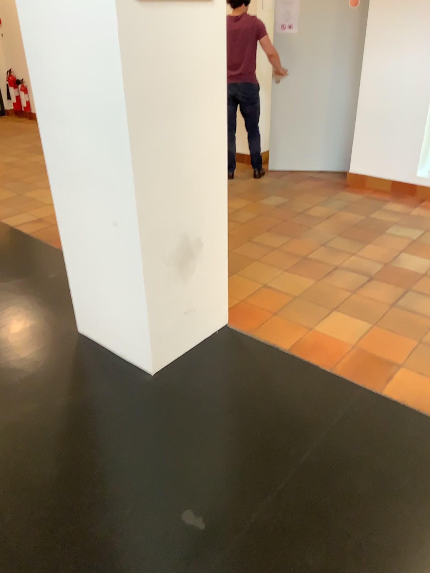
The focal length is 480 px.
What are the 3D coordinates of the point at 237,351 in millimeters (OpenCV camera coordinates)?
(122, 372, 2484)

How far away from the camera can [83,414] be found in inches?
82.8

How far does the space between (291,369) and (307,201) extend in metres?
2.41

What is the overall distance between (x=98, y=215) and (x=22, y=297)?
117cm

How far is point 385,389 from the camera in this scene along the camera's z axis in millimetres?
2207

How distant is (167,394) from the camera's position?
2211 millimetres

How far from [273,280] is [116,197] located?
4.69 feet

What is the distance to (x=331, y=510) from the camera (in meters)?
1.67

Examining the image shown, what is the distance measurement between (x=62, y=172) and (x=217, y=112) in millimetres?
741

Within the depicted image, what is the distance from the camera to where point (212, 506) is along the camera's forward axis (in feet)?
5.57

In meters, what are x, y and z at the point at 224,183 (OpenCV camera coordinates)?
(0.05, -0.48, 2.34)

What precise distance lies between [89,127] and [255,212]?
2.41 meters

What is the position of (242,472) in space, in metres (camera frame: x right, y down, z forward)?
(0.11, 0.74, 1.82)

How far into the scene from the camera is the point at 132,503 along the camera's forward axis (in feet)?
5.61

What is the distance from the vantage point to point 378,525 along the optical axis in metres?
1.62

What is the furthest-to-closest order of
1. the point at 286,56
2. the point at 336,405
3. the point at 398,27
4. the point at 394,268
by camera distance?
the point at 286,56 > the point at 398,27 > the point at 394,268 > the point at 336,405

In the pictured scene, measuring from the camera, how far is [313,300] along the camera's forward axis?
2898 millimetres

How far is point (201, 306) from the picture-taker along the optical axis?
2.50m

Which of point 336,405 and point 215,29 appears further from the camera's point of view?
point 336,405

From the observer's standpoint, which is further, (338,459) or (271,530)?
(338,459)

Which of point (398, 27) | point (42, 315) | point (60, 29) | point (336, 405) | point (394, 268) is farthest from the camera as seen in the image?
point (398, 27)

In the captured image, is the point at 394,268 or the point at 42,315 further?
the point at 394,268

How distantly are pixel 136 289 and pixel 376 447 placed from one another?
121cm
